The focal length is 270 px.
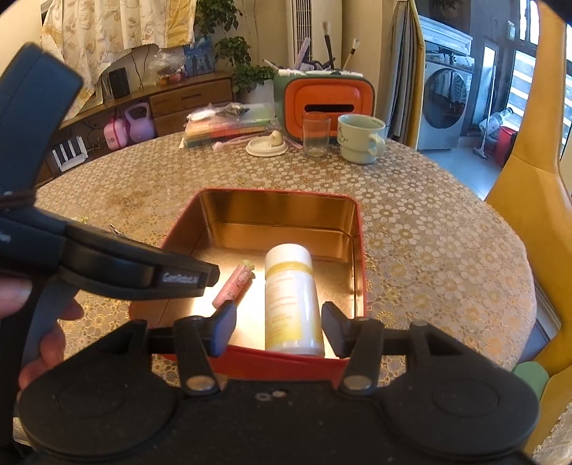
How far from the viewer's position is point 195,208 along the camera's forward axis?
0.29 metres

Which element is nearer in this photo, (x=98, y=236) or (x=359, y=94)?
(x=98, y=236)

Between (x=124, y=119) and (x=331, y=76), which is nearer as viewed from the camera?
(x=331, y=76)

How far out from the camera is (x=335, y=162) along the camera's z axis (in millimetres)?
465

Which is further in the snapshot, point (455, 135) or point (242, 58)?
point (455, 135)

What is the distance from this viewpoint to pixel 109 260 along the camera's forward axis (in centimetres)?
7.9

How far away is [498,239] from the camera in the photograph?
1.011 ft

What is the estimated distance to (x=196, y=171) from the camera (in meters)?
0.47

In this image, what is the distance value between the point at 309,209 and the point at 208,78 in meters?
1.53

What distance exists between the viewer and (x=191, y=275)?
117 mm

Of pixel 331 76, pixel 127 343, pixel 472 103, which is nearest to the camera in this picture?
pixel 127 343

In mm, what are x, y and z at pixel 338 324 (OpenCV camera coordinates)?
(23, 32, 101)

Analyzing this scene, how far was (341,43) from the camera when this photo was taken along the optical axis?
1.36 meters

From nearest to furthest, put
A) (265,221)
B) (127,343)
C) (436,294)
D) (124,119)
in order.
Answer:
(127,343) < (436,294) < (265,221) < (124,119)

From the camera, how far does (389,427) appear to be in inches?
1.62

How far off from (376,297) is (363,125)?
0.35 metres

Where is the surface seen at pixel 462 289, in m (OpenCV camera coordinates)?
(0.212, 0.053, 0.255)

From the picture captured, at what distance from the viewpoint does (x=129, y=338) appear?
0.246ft

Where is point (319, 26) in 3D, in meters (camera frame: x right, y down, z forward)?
(0.233, -1.308, 1.192)

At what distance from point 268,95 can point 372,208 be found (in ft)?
4.85

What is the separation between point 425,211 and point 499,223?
0.15 metres

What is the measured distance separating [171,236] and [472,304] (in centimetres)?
33.4

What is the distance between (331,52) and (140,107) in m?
1.41
